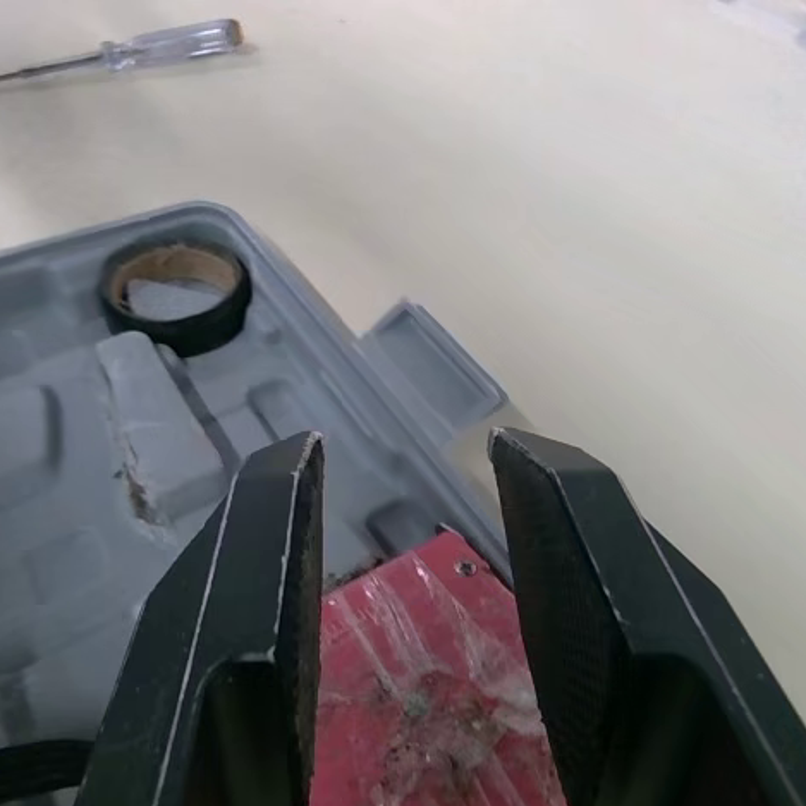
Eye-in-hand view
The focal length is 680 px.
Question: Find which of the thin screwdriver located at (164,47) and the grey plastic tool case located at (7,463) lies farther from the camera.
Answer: the thin screwdriver

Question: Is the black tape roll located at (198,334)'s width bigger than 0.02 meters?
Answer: yep

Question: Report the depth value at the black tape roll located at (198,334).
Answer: 0.172 meters

